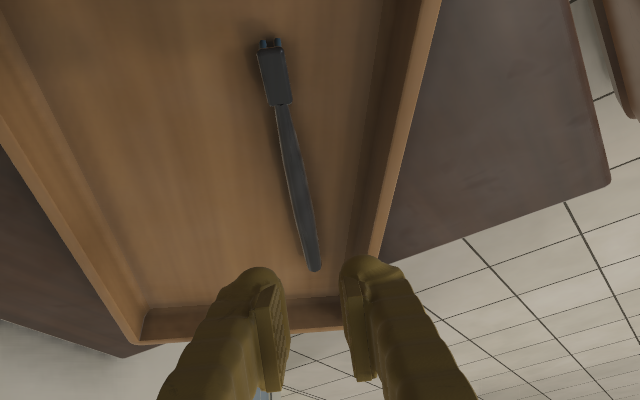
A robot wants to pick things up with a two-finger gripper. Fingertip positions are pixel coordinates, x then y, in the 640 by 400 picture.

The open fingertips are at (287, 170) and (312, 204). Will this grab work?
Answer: No

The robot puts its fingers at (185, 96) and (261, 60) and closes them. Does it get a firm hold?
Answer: No

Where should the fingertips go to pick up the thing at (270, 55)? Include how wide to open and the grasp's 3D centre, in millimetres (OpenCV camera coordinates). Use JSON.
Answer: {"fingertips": [[265, 179], [328, 169]], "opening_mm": 33, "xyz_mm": [-12, -13, 288]}

